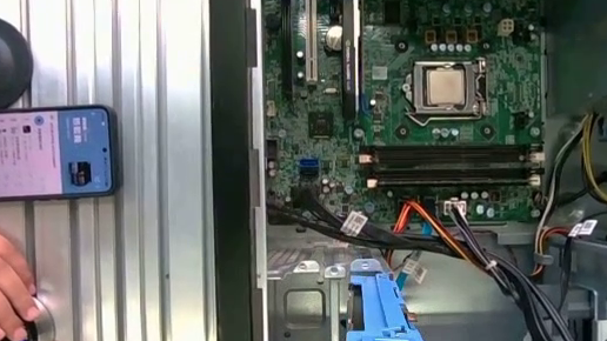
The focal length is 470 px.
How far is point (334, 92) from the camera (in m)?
0.40
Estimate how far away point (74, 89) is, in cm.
40.9
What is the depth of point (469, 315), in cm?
43.1
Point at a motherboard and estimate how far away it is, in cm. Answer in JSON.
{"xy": [405, 74], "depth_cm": 40.4}
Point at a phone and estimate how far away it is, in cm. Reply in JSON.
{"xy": [48, 153], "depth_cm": 39.8}
